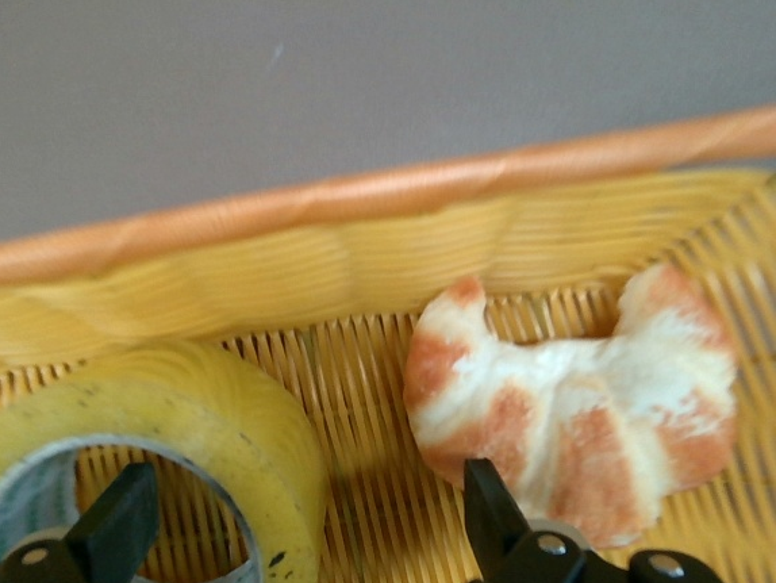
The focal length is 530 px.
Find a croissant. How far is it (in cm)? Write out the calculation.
Location: (572, 418)
Opposite edges: (410, 421), (736, 399)
Size in the image = sqrt((736 - 410)**2 + (421 - 399)**2) = 327 px
True size ~ 9.7 cm
Depth = focal length * true size / size in the image = 530 * 9.7 / 327 = 15.7 cm
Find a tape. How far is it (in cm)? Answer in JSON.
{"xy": [181, 410], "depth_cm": 14.0}
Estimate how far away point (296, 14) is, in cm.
20.3
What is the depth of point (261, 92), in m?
0.202
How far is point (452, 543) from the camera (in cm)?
19.2
